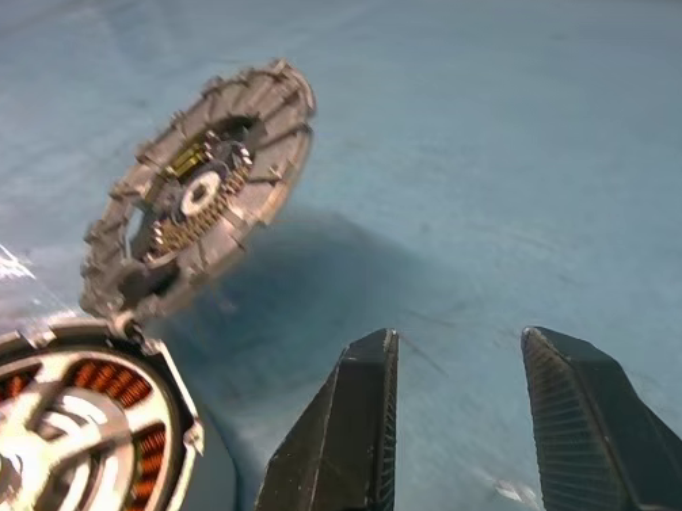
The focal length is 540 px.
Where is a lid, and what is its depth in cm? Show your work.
Position in the image: (217, 175)
Endpoints: (96, 315), (298, 72)
Apparent span = √((298 - 96)² + (315 - 72)²) = 316 px
Real span ≈ 9.4 cm
Depth = focal length × real span / apparent span = 540 × 9.4 / 316 = 16.1 cm
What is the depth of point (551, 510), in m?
0.085
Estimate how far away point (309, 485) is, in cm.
6.2
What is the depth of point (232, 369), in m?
0.177
